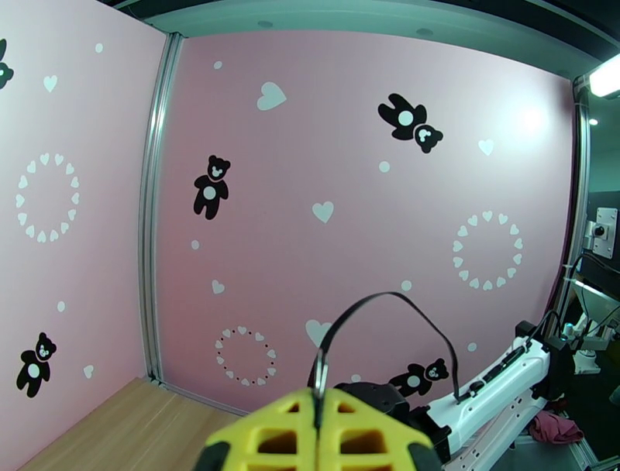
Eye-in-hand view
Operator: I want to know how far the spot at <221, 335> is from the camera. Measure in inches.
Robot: 30.8 inches
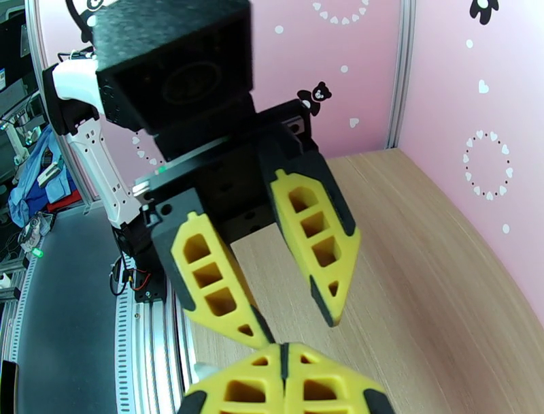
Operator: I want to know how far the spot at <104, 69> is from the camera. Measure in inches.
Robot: 2.0 inches
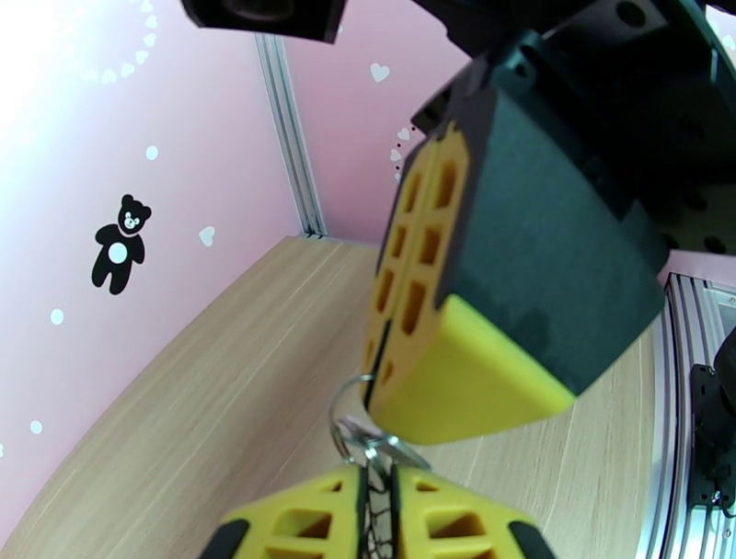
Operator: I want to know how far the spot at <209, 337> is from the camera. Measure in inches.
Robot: 22.3 inches
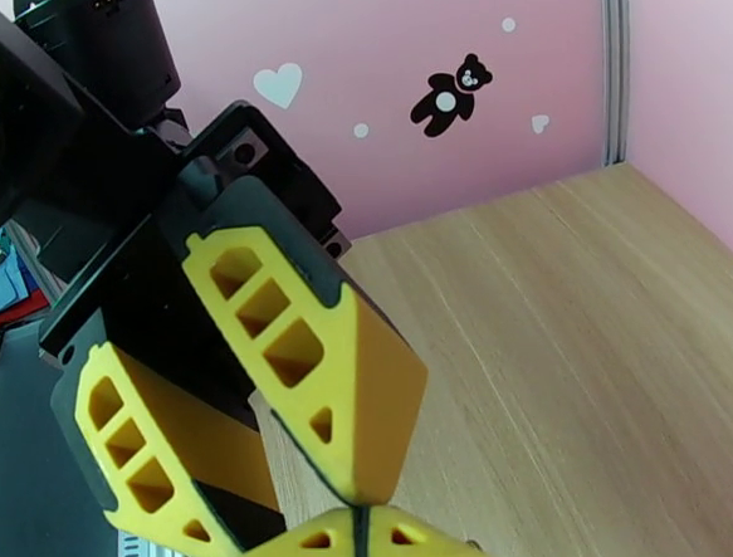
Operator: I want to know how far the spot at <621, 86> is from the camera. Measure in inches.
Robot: 31.5 inches
